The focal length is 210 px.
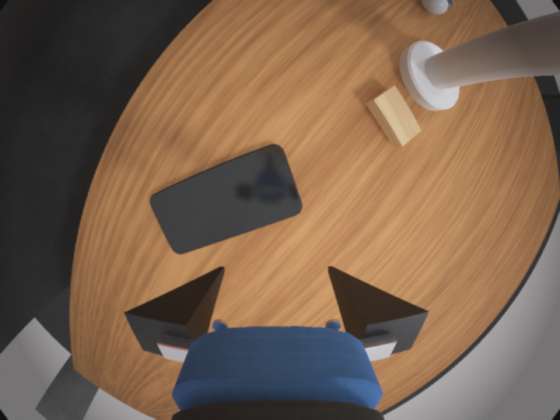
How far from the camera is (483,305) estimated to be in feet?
1.035

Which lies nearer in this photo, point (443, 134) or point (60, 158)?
point (443, 134)

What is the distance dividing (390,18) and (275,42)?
0.512 feet

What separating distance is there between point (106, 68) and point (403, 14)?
57.3cm

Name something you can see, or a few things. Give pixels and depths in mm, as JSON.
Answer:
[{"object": "phone", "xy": [228, 200], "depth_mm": 210}, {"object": "block", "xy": [394, 116], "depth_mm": 182}]

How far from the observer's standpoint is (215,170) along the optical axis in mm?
201

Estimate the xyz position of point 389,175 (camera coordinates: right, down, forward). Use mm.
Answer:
(124, -39, 219)

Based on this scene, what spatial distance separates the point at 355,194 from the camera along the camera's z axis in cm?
22.3

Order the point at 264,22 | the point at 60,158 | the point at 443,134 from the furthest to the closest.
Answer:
the point at 60,158 → the point at 443,134 → the point at 264,22

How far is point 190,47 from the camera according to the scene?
16.9cm

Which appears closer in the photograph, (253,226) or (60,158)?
(253,226)

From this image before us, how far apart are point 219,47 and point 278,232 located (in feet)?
0.697

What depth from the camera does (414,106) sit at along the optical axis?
19.7 cm

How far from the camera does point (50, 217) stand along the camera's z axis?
14.47 inches

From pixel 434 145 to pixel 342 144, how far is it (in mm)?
129

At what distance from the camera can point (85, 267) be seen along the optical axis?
236 millimetres

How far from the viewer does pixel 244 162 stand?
7.91 inches

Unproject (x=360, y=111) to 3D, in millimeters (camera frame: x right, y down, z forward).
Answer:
(85, -104, 198)
